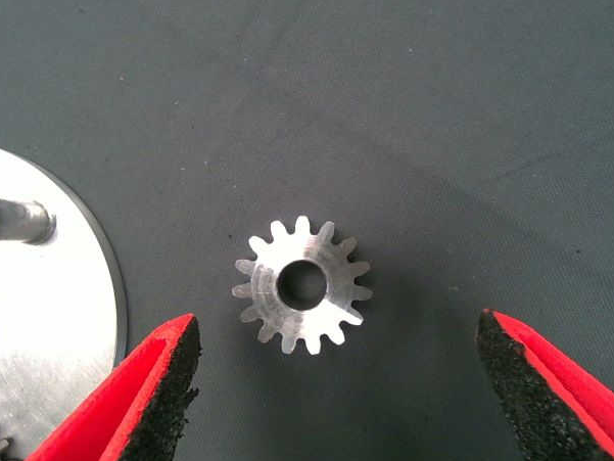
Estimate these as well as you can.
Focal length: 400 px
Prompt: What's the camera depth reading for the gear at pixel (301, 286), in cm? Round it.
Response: 14

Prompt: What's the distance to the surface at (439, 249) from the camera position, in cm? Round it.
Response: 14

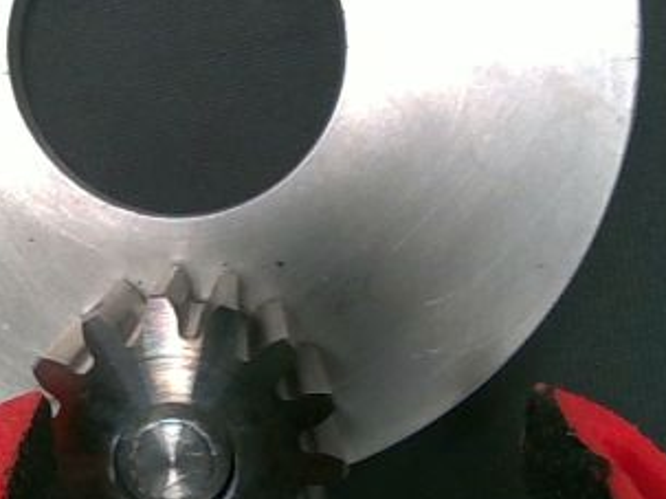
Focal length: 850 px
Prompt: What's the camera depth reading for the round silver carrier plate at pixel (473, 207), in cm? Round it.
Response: 13

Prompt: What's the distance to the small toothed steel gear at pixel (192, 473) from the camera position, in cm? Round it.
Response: 10

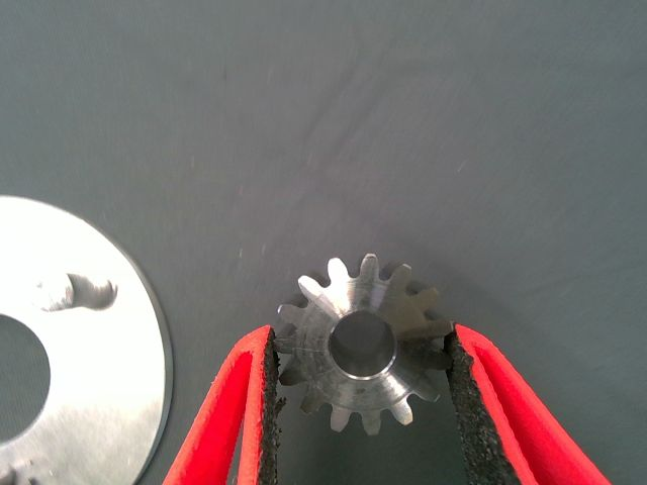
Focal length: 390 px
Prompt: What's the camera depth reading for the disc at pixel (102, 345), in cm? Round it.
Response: 15

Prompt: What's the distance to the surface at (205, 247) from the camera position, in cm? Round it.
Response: 15

